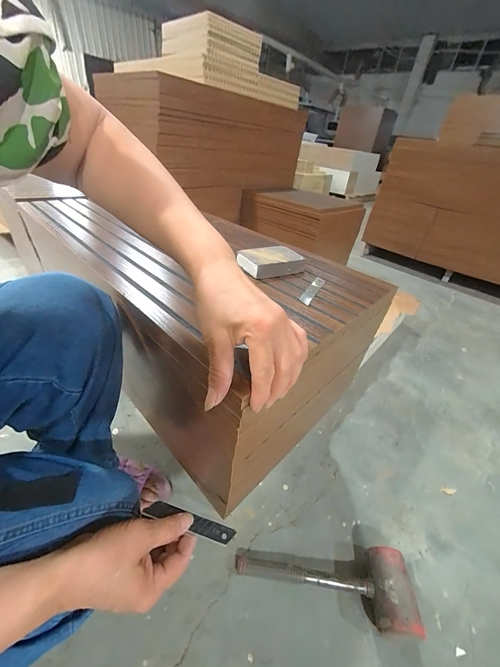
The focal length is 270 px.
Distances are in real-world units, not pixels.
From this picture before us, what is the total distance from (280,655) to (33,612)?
38.5 centimetres

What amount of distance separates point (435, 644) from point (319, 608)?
7.13 inches

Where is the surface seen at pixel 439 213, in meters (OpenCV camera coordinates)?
(1.064, -0.669, 1.490)

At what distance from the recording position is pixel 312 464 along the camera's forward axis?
63.3 cm

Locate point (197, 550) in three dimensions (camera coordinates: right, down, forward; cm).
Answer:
(-9.2, 38.2, 47.3)

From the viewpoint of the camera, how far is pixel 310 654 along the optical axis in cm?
39.3

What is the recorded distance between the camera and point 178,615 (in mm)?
410

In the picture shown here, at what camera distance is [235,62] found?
1942mm

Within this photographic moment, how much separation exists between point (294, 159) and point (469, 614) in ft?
4.912

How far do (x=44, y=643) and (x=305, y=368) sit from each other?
0.355 m

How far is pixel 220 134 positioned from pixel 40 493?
1.084m

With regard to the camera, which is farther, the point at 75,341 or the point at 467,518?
the point at 467,518

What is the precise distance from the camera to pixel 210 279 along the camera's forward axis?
0.746 ft

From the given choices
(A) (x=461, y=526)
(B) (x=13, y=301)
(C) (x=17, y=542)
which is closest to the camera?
(C) (x=17, y=542)

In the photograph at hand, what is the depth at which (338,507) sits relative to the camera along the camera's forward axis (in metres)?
0.564

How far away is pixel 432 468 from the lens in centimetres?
65.4

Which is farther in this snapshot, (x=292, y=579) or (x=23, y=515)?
(x=292, y=579)

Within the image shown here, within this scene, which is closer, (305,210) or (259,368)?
(259,368)

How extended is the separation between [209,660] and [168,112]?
120.9 centimetres

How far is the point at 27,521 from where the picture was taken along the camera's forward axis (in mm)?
250

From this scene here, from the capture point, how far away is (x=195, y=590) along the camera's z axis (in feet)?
1.418

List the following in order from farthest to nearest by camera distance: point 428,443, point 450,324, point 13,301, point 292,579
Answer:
point 450,324 > point 428,443 > point 292,579 > point 13,301

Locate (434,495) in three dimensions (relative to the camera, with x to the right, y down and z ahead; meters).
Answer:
(0.418, 0.365, 0.605)
